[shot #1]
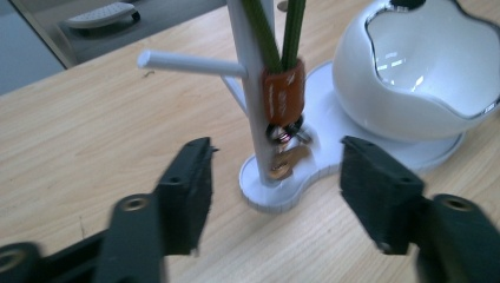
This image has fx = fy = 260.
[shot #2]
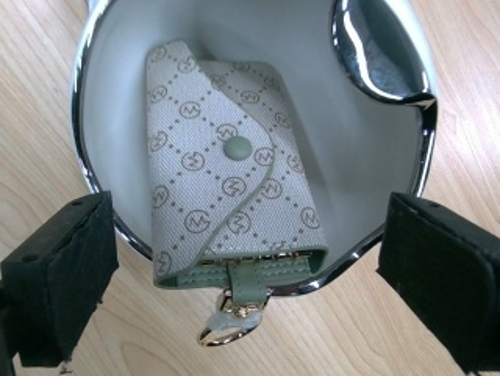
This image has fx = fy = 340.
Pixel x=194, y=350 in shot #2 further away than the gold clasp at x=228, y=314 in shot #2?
Yep.
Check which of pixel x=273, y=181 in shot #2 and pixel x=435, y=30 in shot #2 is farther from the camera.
Pixel x=435, y=30 in shot #2.
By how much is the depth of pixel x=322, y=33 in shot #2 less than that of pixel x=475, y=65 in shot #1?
7.0cm.
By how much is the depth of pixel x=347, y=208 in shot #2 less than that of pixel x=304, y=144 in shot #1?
3.5cm.
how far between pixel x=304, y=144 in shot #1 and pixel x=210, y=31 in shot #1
~32.2cm.
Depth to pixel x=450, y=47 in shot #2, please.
~27.0cm.
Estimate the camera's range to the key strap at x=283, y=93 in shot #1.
~14.4cm.
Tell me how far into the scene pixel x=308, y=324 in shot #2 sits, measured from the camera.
~23.9cm.
